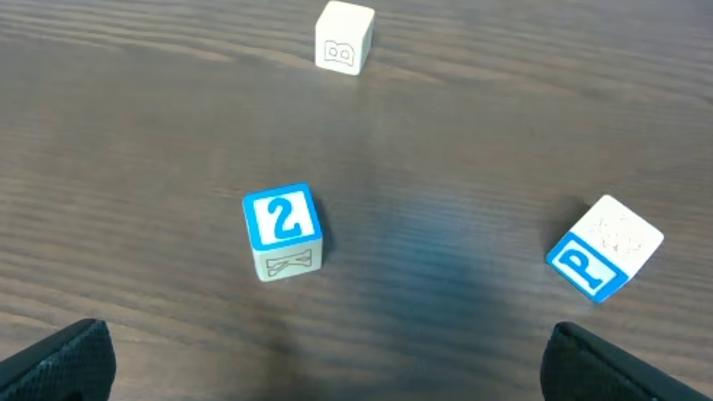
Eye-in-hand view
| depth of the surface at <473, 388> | 200mm. |
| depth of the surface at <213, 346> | 200mm. |
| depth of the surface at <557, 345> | 94mm. |
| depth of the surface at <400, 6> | 344mm. |
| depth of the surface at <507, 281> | 228mm. |
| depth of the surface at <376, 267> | 227mm. |
